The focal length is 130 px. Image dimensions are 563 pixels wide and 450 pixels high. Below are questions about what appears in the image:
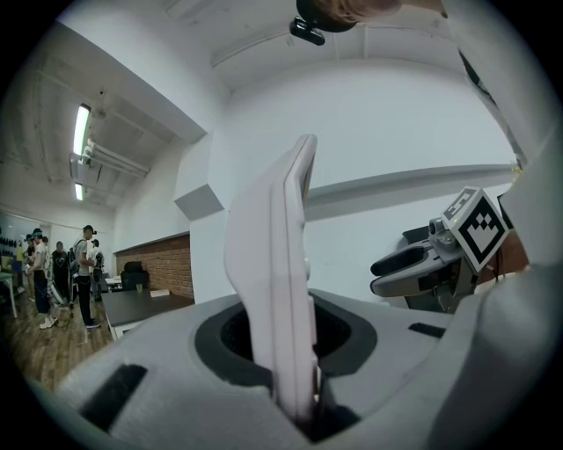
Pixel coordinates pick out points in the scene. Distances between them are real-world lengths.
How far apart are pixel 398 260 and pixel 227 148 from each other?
126.0cm

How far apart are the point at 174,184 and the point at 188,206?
789mm

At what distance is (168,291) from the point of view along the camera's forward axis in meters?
1.244

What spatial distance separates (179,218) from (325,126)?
151.2cm

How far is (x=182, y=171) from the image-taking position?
0.893 meters

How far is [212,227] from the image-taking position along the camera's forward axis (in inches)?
34.82

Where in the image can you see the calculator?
[286,264]

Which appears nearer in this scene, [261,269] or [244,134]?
[261,269]

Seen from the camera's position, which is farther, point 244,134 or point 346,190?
point 244,134

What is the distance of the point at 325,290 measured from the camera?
75.3 cm

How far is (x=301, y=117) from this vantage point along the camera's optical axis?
82.3cm

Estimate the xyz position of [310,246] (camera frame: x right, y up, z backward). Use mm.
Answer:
(186, -145, -830)

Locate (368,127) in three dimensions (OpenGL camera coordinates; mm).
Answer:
(558, 617, -647)

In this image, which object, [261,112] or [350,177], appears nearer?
[350,177]

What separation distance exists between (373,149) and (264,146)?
28.50 inches

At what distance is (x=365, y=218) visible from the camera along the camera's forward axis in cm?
74.0

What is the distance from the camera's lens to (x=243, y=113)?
1.049 metres

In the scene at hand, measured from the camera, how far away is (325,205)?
2.731 ft
